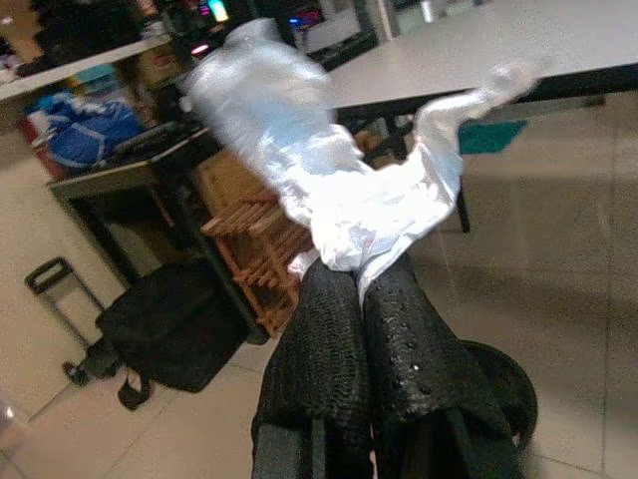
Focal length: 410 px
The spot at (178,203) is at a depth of 1121 mm.
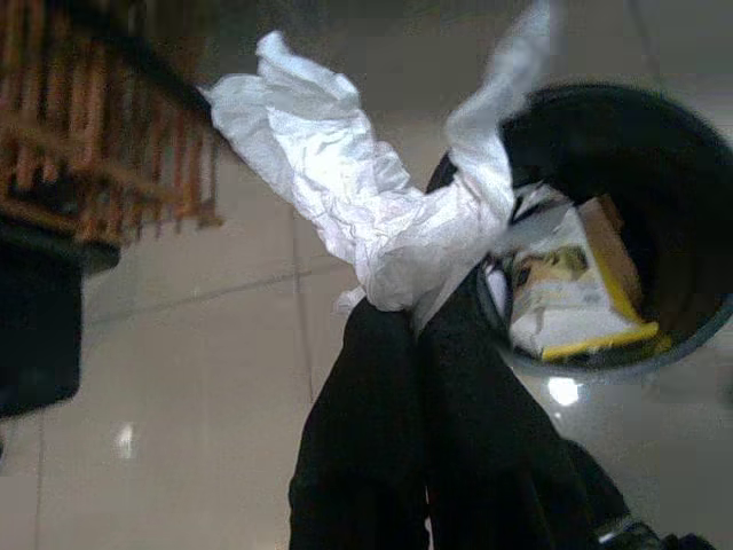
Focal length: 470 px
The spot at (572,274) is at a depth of 464 mm.
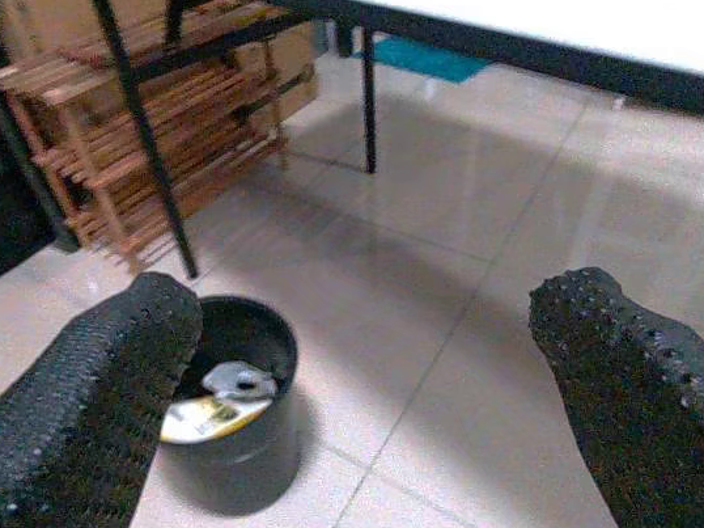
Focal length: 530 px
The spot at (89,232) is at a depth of 1245 mm.
